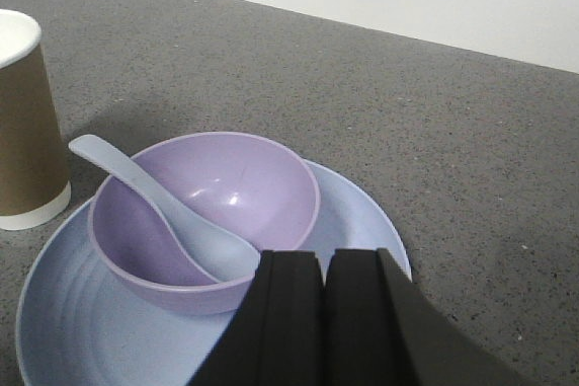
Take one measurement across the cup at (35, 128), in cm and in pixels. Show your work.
Real size: about 14.3 cm
Opposite edges: (35, 21), (35, 225)
Apparent size = 225 - 21 = 204 px
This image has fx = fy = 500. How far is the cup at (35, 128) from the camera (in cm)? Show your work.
Distance from the camera = focal length * real size / apparent size = 500 * 14.3 / 204 = 35.0 cm
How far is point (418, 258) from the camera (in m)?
0.352
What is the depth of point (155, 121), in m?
0.466
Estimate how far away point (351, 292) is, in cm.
9.8
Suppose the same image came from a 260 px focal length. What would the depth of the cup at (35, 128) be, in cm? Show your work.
Distance from the camera = focal length * real size / apparent size = 260 * 14.3 / 204 = 18.2 cm
